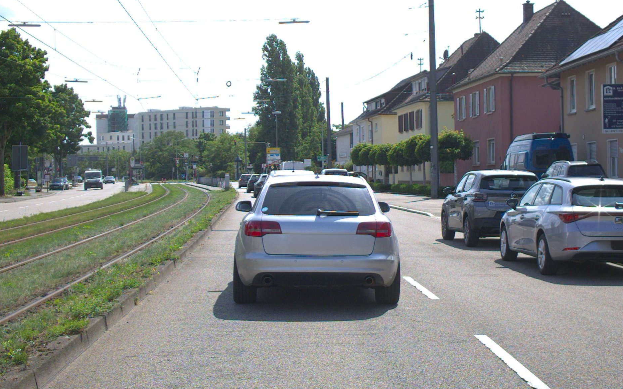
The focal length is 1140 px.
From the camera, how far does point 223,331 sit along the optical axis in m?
10.9

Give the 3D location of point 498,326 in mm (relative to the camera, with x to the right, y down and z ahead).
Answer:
(1868, 1301, 11413)

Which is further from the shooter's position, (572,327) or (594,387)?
(572,327)

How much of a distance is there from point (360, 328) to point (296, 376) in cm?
275

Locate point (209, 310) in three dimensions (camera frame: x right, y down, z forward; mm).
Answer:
(-1107, 1252, 12463)

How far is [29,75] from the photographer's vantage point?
7888 centimetres

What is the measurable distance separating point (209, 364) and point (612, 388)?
3.02 metres

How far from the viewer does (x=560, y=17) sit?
64700 millimetres

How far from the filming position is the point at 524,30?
72085 millimetres

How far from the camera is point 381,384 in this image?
26.9 ft

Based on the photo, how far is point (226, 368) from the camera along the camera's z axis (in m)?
8.90

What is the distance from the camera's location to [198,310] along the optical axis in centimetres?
1241

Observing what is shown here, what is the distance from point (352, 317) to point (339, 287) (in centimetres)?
60

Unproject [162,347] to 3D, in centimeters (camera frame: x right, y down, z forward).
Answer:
(-127, 130, 975)

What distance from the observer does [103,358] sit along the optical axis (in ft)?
30.4

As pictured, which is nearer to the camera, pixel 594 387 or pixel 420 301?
pixel 594 387

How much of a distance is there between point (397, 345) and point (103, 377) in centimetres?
285

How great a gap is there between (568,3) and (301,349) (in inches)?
2314

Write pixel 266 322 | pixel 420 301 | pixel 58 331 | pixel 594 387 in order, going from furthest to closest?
pixel 420 301
pixel 266 322
pixel 58 331
pixel 594 387

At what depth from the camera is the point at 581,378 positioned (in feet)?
27.8

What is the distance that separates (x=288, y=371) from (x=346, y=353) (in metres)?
1.01

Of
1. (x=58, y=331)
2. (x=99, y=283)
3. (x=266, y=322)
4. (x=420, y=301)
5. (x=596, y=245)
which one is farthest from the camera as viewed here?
(x=596, y=245)

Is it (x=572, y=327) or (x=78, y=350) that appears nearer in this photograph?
(x=78, y=350)
